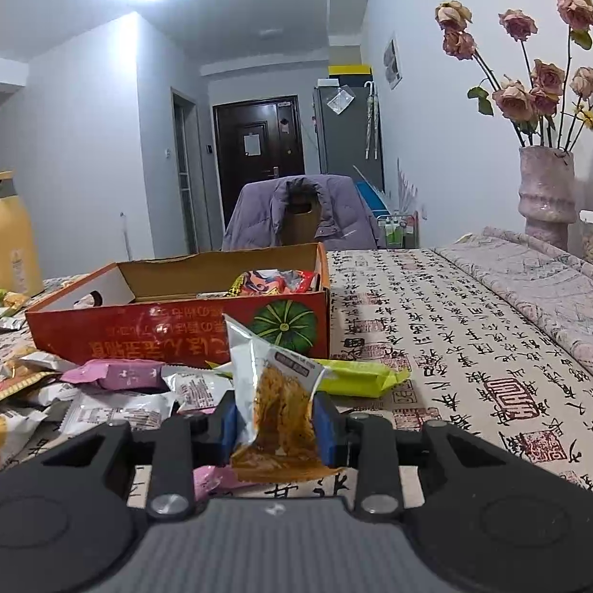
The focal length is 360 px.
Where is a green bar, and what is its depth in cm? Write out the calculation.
Position in the image: (352, 377)
Edge pixels: (360, 397), (362, 362)
Span in pixels = sqrt((362 - 360)^2 + (397 - 362)^2) = 35 px
True span ≈ 2.5 cm
Distance from the camera = focal length * true span / span in pixels = 360 * 2.5 / 35 = 25.7 cm
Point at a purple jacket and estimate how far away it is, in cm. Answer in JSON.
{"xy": [254, 215], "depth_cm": 130.5}
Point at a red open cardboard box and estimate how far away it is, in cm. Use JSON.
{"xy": [179, 319], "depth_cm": 30.8}
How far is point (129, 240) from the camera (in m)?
2.826
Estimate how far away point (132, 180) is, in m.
2.645
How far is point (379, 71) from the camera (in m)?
2.309
